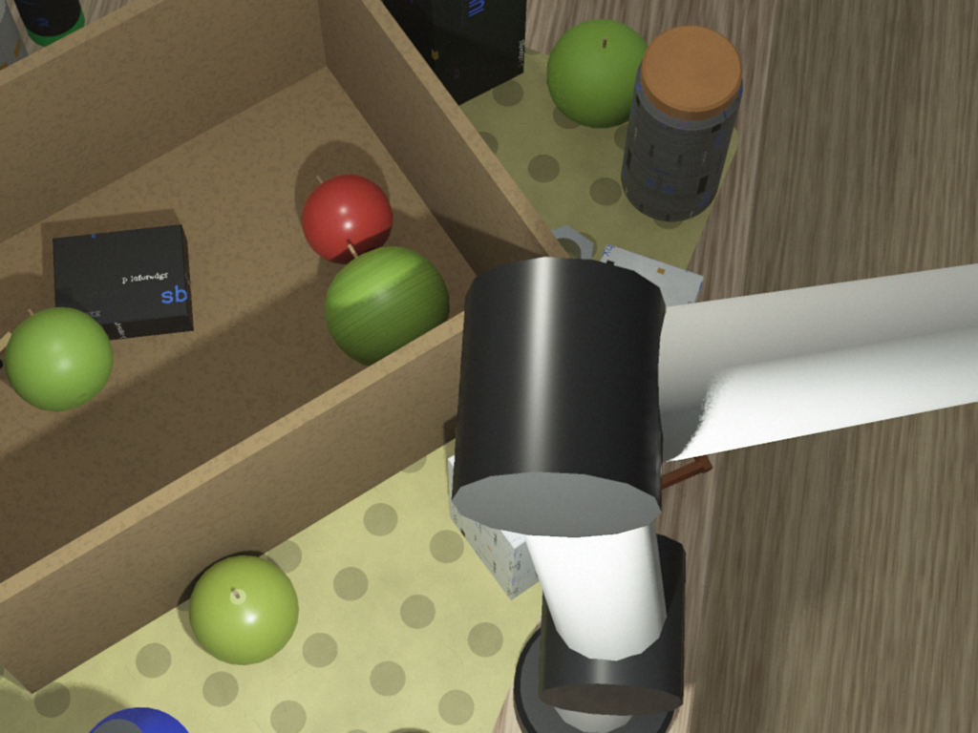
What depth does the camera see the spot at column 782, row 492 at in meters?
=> Along the camera's viewing axis, the spot at column 782, row 492 is 2.1 m out.
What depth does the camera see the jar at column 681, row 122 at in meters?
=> Along the camera's viewing axis, the jar at column 681, row 122 is 1.1 m out.
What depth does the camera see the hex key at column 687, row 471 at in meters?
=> Along the camera's viewing axis, the hex key at column 687, row 471 is 1.2 m out.
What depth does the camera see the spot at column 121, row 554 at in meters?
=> Along the camera's viewing axis, the spot at column 121, row 554 is 1.0 m out.
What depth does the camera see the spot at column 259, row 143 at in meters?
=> Along the camera's viewing axis, the spot at column 259, row 143 is 1.3 m out.
